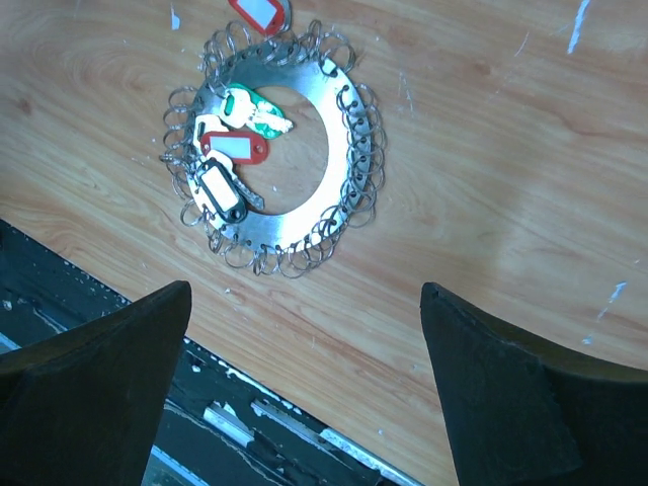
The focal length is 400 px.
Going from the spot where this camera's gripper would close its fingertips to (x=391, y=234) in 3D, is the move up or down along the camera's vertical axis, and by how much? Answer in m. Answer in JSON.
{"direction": "up", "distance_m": 0.023}

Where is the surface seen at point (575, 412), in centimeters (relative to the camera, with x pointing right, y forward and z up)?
(3.9, 6.0, -2.7)

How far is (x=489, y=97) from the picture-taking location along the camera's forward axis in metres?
0.220

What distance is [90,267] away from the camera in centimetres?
35.1

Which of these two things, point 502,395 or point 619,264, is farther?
point 619,264

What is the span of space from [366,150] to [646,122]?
0.476 ft

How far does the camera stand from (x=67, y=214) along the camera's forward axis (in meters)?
0.349

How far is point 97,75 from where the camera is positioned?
311 mm

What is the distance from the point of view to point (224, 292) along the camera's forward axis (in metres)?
0.305

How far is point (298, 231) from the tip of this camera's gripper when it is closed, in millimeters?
125

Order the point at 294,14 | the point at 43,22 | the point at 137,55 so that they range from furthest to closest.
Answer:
the point at 43,22, the point at 137,55, the point at 294,14

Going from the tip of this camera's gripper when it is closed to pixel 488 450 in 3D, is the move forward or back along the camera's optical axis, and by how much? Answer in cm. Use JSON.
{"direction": "back", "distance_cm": 5.8}

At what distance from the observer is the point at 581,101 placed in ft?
0.675

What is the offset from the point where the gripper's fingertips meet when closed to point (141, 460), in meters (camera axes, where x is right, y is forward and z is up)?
(-0.044, -0.039, -0.042)

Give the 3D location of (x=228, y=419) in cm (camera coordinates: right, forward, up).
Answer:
(-7.7, 32.7, -14.9)

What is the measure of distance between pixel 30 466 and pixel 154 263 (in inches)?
10.59

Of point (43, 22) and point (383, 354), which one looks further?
point (43, 22)

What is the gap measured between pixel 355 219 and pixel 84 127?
243 millimetres

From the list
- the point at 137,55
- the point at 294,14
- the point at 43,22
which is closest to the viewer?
the point at 294,14

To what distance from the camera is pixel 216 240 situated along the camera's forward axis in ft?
0.981

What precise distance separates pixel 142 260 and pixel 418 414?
0.810 feet

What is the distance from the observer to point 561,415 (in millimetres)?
64

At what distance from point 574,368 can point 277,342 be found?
0.245m

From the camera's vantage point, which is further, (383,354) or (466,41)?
(383,354)

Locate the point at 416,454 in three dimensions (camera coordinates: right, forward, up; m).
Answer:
(0.067, 0.274, -0.150)

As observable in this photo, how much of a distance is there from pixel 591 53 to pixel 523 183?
7.2 centimetres

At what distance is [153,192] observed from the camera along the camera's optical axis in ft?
1.024
